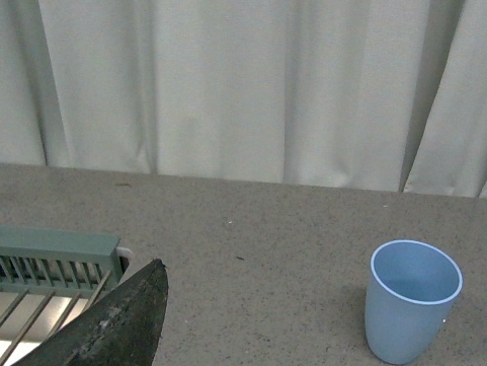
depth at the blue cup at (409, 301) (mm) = 322
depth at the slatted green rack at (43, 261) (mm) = 487
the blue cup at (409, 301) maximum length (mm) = 116
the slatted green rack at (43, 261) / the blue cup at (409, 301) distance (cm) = 43.1
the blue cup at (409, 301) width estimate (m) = 0.074
